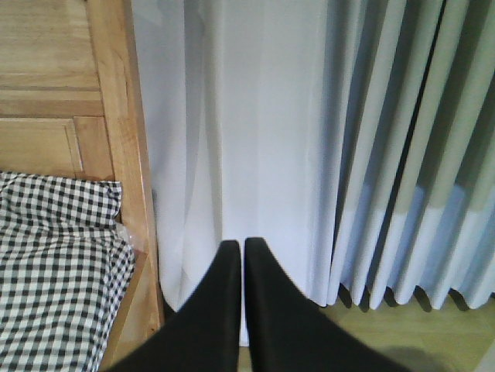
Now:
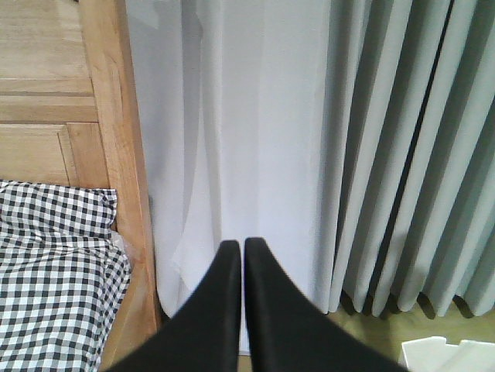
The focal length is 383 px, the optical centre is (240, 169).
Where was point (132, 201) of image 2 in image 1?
[136, 194]
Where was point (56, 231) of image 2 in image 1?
[62, 221]
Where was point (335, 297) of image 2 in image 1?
[333, 291]
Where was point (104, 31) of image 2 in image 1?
[110, 28]
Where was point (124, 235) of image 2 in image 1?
[129, 227]
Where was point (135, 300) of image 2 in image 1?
[139, 289]
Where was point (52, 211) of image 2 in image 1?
[59, 203]
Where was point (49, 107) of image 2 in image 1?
[57, 101]
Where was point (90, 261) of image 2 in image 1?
[97, 250]
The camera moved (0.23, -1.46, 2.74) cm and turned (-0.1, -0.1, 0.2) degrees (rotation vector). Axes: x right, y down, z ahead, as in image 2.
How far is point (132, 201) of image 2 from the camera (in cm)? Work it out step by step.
Same point in image 1: (136, 194)
Lens distortion: small
Without the rotation = (136, 194) rotated by (0.1, 0.1, -0.2) degrees = (137, 194)
Shift in y = 194 - 201 = -7 px, too small to triangulate
Depth: about 82.2 cm
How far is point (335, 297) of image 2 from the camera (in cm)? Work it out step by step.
Same point in image 1: (333, 291)
Lens distortion: small
Without the rotation = (333, 291) rotated by (0.1, 0.1, -0.2) degrees = (334, 290)
Shift in y = 290 - 297 = -7 px, too small to triangulate
Depth: about 122.6 cm
